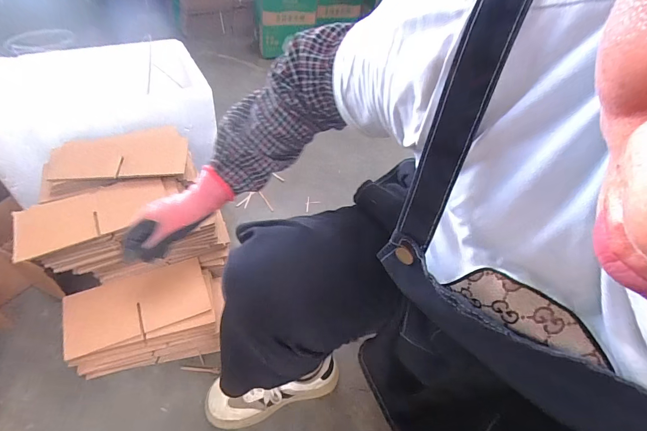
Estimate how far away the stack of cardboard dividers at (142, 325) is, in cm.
66.6
